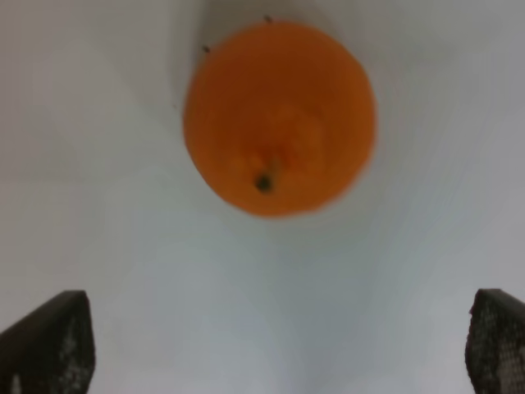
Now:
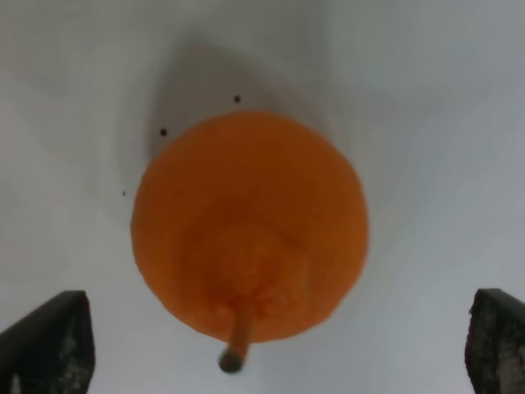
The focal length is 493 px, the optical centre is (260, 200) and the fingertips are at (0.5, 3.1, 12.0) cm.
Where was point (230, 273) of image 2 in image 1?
[262, 131]
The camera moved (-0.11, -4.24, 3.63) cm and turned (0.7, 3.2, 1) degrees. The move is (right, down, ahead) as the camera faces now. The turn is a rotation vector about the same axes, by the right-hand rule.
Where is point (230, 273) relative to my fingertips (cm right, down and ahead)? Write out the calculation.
Match in image 1: (262, 131)
Lens distortion: small
With the camera's turn undone = (262, 131) rotated by (-0.7, -3.2, -1) degrees = (233, 137)
Shift in y = 137 - 273 = -136 px
Pixels from centre = 137 - 200 = -63 px
Depth = (focal length * move down - pixels from centre * move ahead) / shift = (493 * (-4.24) - (-63) * 3.63) / (-136) = (-2090.32 - (-228.69)) / (-136) = -1861.63 / (-136) = 13.7 cm
Right of the camera = (x - centre x) * depth / focal length = (230 - 260) * 13.7 / 493 = -0.8 cm
Down from the camera = (y - centre y) * depth / focal length = (273 - 200) * 13.7 / 493 = 2.0 cm
Offset = (right, down, depth) - fingertips = (-0.8, 2.0, 13.7) - (0.5, 3.1, 12.0) = (-1.3, -1.1, 1.7) cm
Between the fingers? no
